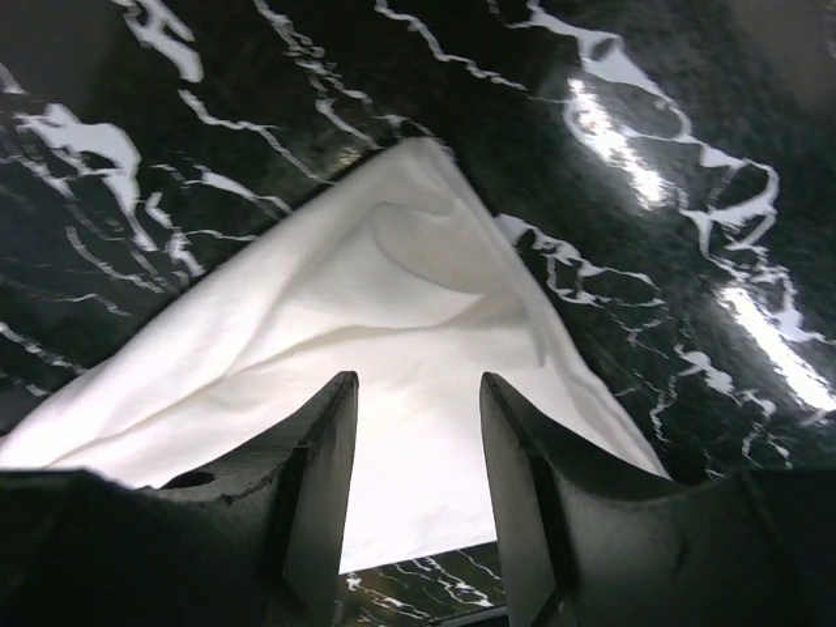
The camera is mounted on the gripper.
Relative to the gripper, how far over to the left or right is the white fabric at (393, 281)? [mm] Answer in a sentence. I need to move sideways to line up with the white fabric, and the move is 8 millimetres left.
